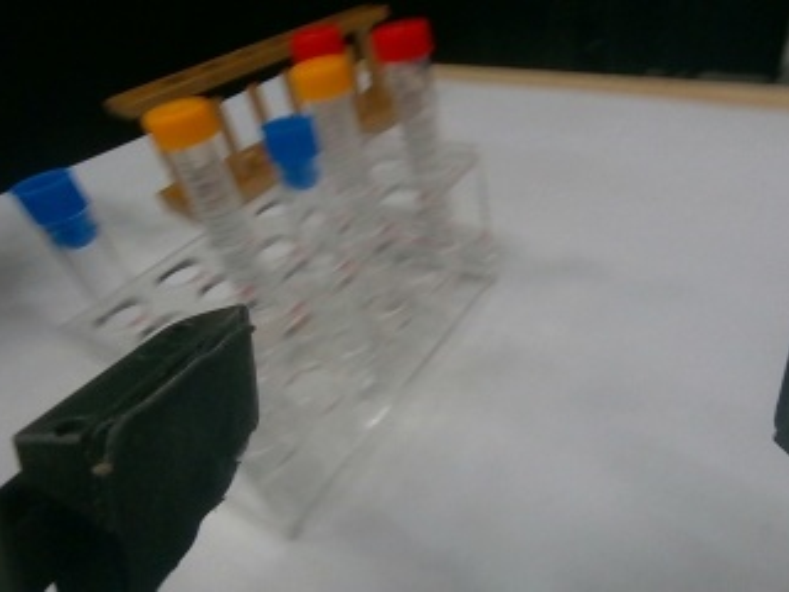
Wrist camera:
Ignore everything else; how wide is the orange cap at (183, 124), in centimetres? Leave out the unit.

2.2

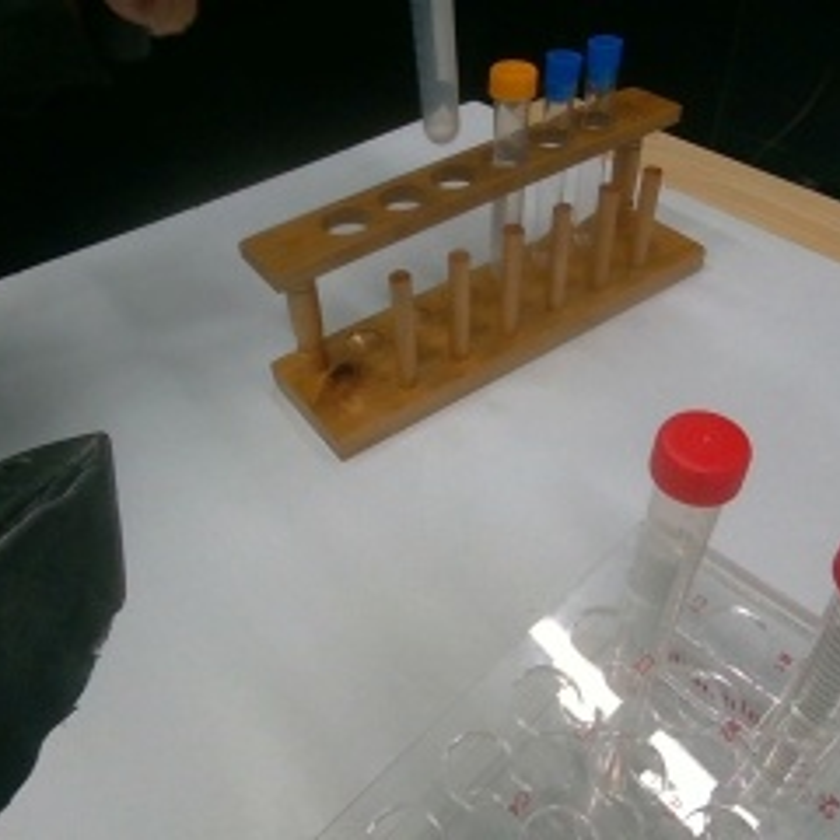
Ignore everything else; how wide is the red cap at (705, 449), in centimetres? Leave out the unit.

2.0

